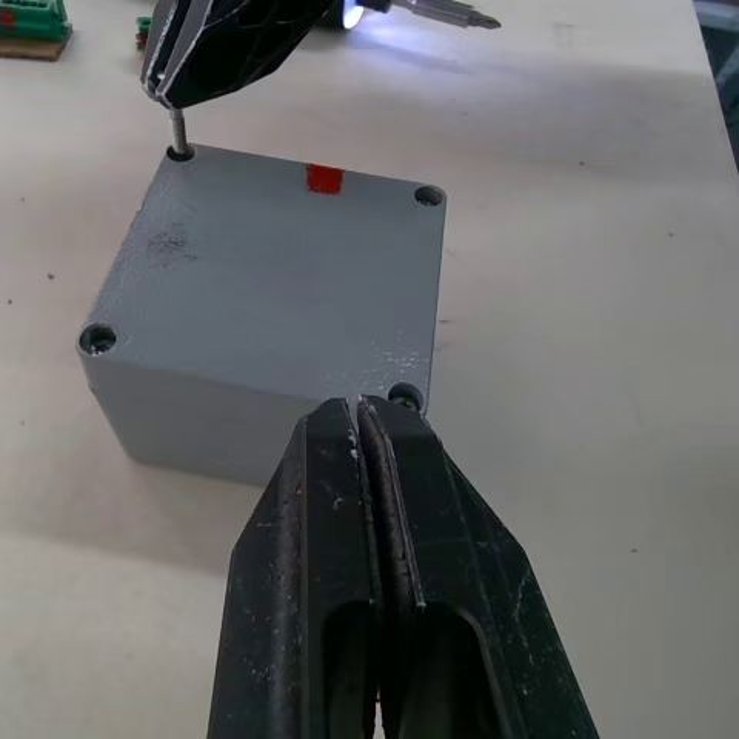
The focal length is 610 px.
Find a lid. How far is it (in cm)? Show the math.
Pixel: (264, 277)
Edges: (123, 251), (435, 305)
Span in pixels = √((435 − 123)² + (305 − 251)²) = 317 px
True span ≈ 7.4 cm
Depth = focal length × true span ÷ span in pixels = 610 × 7.4 ÷ 317 = 14.2 cm
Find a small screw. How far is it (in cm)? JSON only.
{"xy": [179, 136], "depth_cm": 15.7}
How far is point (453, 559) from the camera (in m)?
0.061
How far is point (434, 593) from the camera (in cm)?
5.8
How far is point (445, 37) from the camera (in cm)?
30.2
